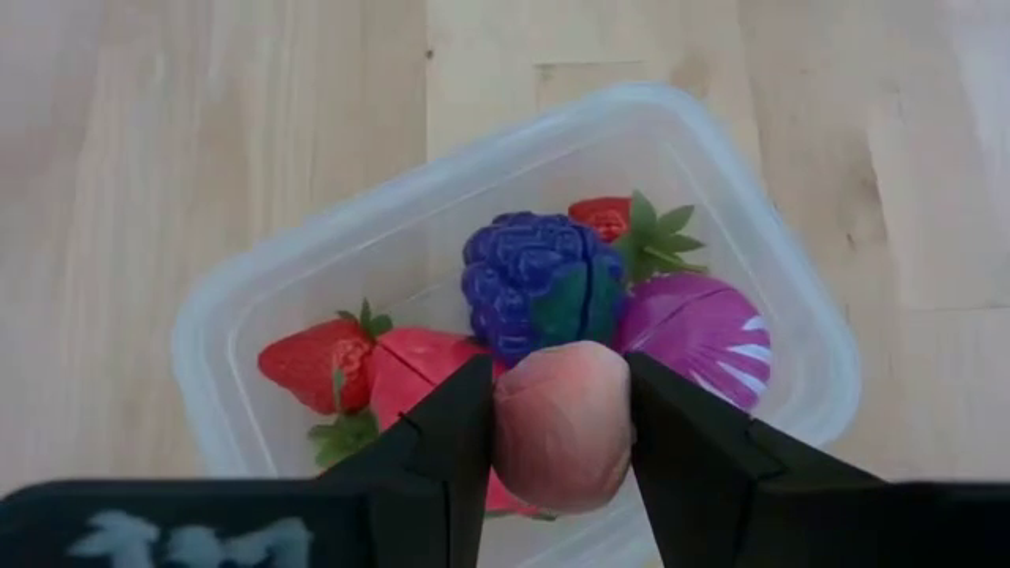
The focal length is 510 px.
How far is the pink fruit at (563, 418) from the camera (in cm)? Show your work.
Real size ~ 2.9 cm
Endpoints: (563, 346), (563, 511)
Size in the image = 511 - 346 = 165 px
Depth = focal length * real size / size in the image = 510 * 2.9 / 165 = 9.0 cm
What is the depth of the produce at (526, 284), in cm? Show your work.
Real size ~ 4.7 cm
Endpoints: (468, 299), (621, 261)
Size in the image = sqrt((621 - 468)**2 + (299 - 261)**2) = 158 px
Depth = focal length * real size / size in the image = 510 * 4.7 / 158 = 15.2 cm
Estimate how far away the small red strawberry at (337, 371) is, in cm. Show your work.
Real size ~ 3.2 cm
Endpoints: (316, 325), (356, 413)
Size in the image = sqrt((356 - 316)**2 + (413 - 325)**2) = 97 px
Depth = focal length * real size / size in the image = 510 * 3.2 / 97 = 16.8 cm
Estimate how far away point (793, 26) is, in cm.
23.0
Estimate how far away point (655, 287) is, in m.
0.163
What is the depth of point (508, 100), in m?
0.217
